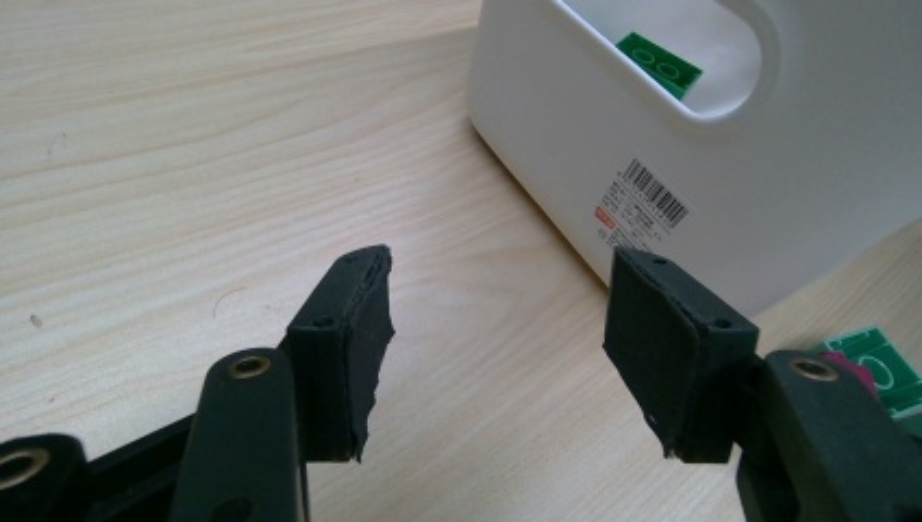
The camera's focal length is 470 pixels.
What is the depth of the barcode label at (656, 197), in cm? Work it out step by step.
True size ≈ 2.3 cm
Opposite edges: (629, 170), (680, 220)
Apparent size = √((680 − 629)² + (220 − 170)²) = 71 px
Depth = focal length × true size / apparent size = 470 × 2.3 / 71 = 15.2 cm
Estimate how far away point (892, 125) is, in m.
0.098
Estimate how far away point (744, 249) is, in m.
0.136
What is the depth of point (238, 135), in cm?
20.9
